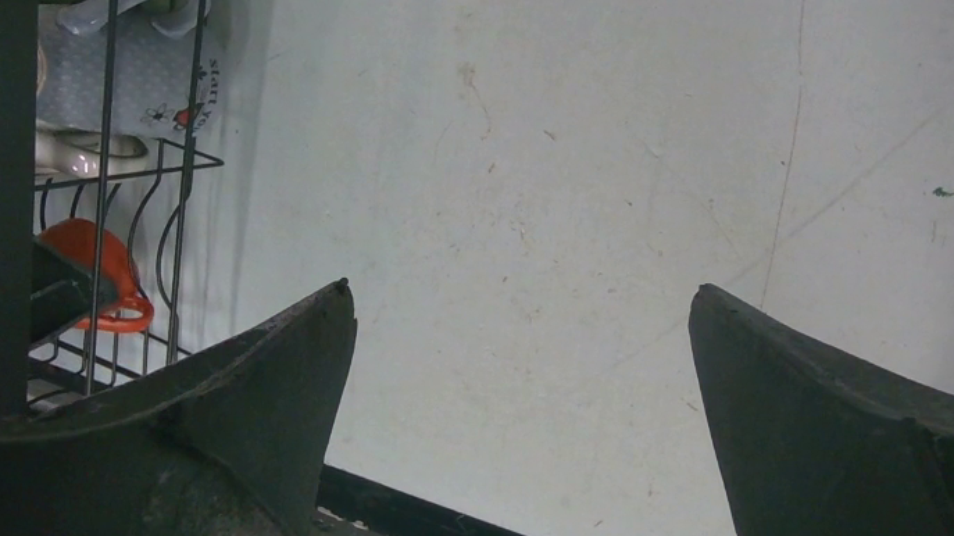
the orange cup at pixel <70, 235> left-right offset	Left: 27 cm
